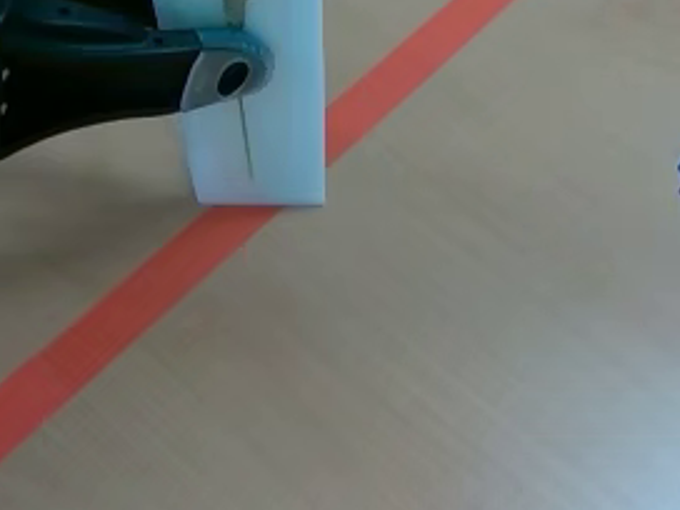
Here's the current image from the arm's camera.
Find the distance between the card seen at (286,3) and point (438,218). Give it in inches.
4

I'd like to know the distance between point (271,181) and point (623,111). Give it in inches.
6

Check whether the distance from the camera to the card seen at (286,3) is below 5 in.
No.

